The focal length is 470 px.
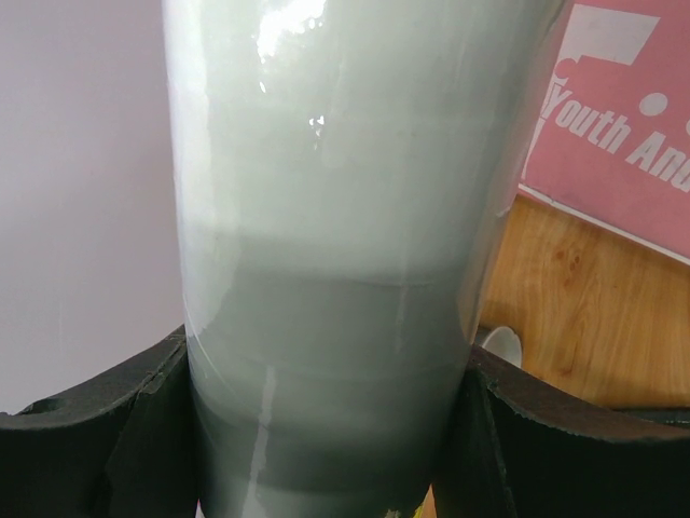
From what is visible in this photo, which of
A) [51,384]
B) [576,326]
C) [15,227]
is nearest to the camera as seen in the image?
[576,326]

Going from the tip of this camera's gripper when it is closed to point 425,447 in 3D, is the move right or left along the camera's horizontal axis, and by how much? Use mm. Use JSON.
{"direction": "right", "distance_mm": 24}

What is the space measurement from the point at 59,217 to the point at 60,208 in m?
0.010

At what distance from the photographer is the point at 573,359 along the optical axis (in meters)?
0.311

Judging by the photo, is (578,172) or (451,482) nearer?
(451,482)

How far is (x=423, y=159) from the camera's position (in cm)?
6.3

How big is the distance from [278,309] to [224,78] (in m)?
0.034

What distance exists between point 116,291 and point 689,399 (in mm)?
581

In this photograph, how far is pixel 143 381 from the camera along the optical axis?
0.280 feet

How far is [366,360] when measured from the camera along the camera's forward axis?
0.249 ft

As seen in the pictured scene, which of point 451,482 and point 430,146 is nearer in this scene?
point 430,146

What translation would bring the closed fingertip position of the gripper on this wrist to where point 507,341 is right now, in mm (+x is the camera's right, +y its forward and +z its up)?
(119, 174, -38)

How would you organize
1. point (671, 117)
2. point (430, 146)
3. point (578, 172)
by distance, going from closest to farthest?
point (430, 146) < point (671, 117) < point (578, 172)

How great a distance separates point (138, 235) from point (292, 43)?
1.921 feet

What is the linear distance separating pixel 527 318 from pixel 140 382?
0.994 feet

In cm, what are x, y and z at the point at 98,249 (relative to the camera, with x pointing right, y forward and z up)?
(-30.3, 55.8, 1.1)

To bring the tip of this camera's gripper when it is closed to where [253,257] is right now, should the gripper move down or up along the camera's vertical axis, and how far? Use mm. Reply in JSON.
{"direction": "up", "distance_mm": 19}

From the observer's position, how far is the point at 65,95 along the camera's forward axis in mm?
498

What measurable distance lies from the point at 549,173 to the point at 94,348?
1.849 ft

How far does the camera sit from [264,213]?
6.6 cm

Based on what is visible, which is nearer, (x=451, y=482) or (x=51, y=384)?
(x=451, y=482)

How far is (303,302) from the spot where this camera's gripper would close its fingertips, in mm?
79

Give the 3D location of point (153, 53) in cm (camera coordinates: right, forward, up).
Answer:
(-22.7, 54.0, 24.3)

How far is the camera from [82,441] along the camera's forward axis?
0.190 feet

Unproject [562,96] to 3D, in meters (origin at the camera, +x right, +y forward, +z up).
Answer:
(0.125, 0.273, 0.093)

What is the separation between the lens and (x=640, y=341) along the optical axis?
11.05 inches

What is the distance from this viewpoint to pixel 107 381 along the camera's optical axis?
0.280 ft
